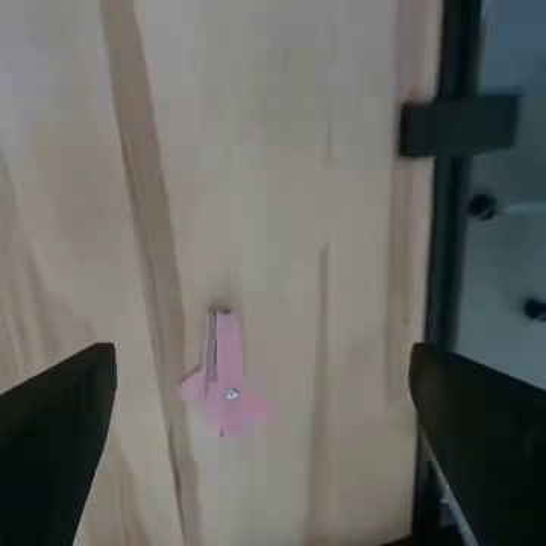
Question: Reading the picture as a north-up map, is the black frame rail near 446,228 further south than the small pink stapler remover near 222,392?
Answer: no

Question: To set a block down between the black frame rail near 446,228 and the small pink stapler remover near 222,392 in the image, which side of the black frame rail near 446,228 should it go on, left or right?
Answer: left

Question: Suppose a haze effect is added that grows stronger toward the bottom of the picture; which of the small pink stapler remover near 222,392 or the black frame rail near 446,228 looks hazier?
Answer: the small pink stapler remover

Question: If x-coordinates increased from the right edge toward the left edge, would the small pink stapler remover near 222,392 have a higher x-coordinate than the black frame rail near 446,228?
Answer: yes

